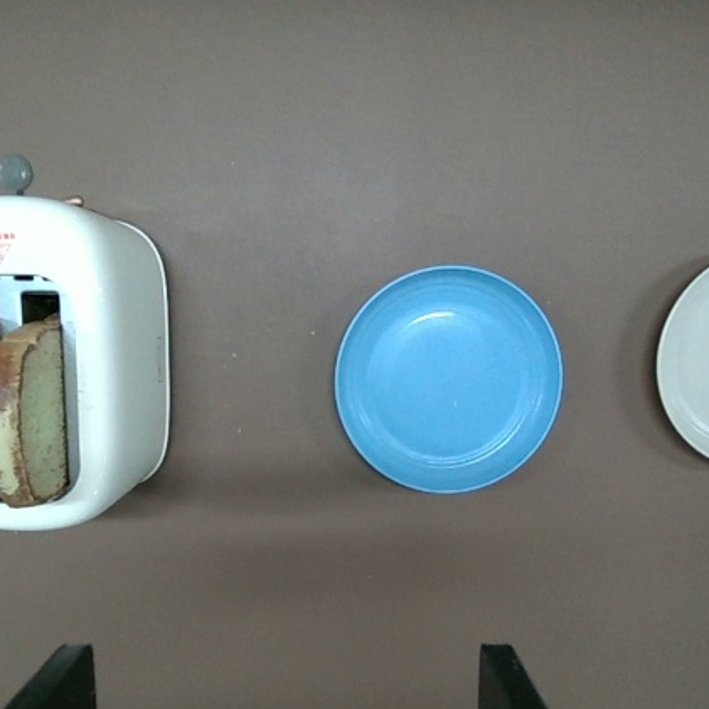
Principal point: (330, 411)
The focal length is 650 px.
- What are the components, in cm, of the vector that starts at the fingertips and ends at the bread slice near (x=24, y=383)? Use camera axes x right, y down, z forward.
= (-16.2, -7.8, 20.0)
